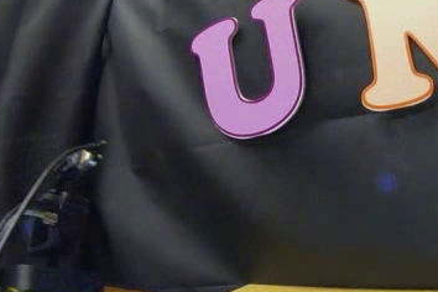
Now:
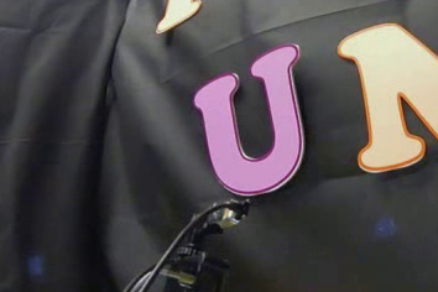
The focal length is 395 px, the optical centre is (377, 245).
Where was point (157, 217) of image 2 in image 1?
[152, 165]
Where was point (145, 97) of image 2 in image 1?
[141, 47]
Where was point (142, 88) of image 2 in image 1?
[139, 38]
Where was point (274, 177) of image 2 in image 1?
[272, 118]
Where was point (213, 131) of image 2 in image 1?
[210, 75]
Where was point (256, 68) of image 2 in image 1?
[256, 11]
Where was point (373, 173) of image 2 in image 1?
[377, 112]
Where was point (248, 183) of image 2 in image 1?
[244, 125]
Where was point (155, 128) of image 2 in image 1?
[150, 76]
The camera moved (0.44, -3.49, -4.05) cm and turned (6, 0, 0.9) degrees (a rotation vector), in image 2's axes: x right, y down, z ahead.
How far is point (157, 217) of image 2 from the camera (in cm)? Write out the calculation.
Match in image 1: (152, 165)
Lens distortion: too large to triangulate
Depth ≈ 86.1 cm
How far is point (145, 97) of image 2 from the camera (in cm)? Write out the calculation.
Match in image 1: (141, 47)
Lens distortion: too large to triangulate
Depth ≈ 82.5 cm
